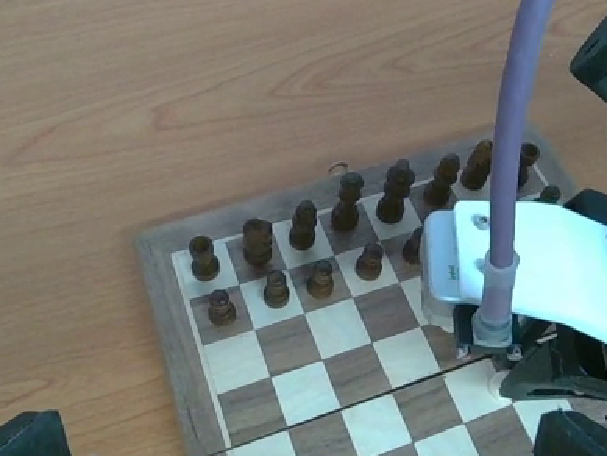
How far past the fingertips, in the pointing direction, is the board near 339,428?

18.0 cm or so.

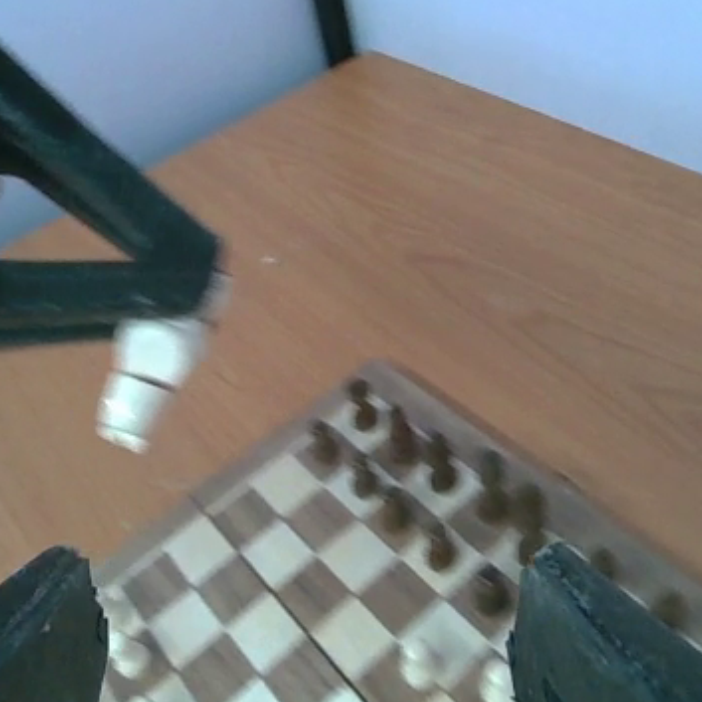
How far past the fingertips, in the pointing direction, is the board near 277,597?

21.6 cm or so.

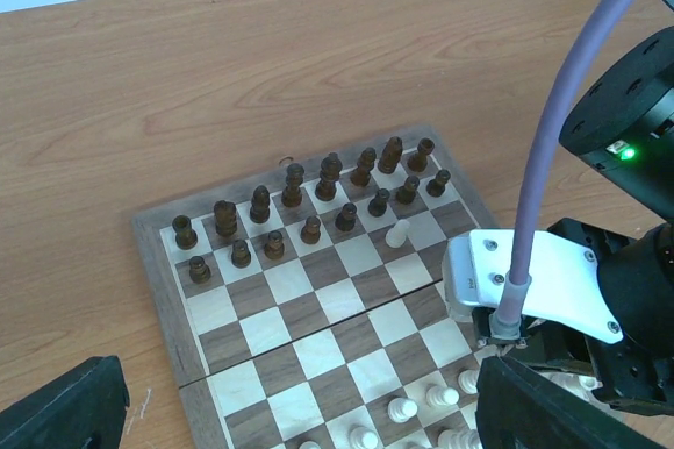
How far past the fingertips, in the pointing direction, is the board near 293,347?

18.7 cm or so.

